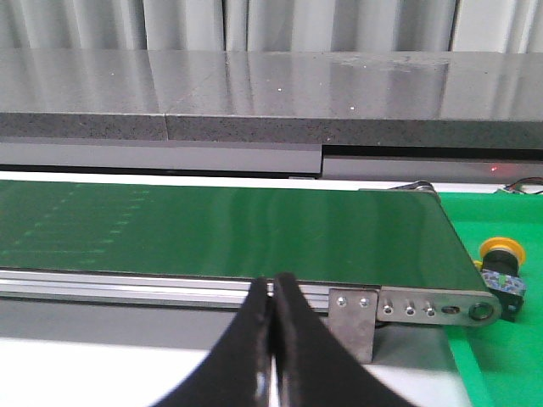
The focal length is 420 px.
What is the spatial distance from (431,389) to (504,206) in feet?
0.898

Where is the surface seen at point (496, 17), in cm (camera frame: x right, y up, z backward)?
(56.8, 43.9, -104.9)

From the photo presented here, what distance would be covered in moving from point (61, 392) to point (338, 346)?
300 millimetres

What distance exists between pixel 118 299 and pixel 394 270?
0.210 meters

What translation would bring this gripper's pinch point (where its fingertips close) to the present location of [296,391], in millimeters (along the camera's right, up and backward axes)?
(1, 1, 52)

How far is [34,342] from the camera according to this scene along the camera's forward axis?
0.346m

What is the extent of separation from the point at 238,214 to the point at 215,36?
35.76 inches

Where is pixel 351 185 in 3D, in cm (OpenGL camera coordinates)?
(11.9, 1.2, -59.8)

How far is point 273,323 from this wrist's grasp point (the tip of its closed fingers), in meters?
0.028

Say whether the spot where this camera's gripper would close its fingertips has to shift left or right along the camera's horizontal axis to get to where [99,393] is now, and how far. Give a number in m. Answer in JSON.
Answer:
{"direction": "left", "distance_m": 0.124}

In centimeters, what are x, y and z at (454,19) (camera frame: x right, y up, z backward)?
(47.9, 45.1, -108.8)

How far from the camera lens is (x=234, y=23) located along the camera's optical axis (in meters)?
1.145

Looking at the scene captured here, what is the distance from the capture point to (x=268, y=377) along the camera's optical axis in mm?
72

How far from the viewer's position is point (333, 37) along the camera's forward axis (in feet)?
3.756

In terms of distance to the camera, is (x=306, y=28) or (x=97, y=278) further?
(x=306, y=28)

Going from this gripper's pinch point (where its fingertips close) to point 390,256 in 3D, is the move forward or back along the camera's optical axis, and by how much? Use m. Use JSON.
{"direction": "forward", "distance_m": 0.209}

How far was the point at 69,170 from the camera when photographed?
26.02 inches

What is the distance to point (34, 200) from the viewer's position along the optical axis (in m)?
0.416

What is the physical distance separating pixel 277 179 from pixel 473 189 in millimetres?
273

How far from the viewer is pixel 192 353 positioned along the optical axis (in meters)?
0.335

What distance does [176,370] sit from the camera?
319 mm

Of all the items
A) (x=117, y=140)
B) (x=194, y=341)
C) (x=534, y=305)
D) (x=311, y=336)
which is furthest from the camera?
(x=117, y=140)

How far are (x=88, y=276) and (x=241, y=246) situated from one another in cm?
11.7

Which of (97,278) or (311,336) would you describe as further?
(97,278)

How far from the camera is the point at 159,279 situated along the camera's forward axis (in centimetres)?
30.7

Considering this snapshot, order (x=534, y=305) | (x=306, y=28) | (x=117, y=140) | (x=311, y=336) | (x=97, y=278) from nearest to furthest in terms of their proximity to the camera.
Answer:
(x=311, y=336)
(x=97, y=278)
(x=534, y=305)
(x=117, y=140)
(x=306, y=28)
